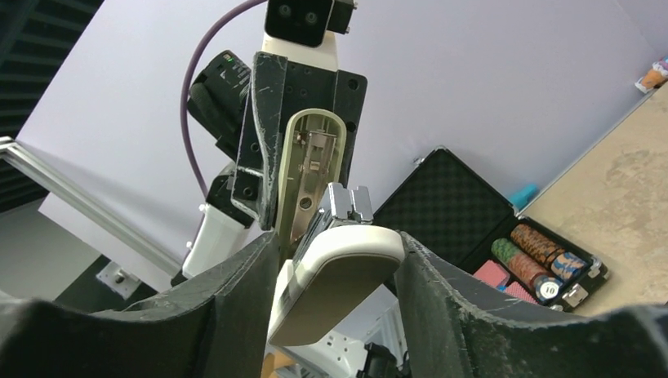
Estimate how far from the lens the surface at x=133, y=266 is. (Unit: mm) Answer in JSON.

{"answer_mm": 1041}

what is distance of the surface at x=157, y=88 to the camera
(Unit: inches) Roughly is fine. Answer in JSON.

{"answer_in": 29}

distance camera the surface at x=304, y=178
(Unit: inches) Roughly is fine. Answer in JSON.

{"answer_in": 7}

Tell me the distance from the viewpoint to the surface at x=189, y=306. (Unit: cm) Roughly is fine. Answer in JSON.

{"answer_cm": 7}

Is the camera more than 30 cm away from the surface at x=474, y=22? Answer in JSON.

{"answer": true}

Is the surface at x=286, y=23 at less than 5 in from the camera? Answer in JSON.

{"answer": false}

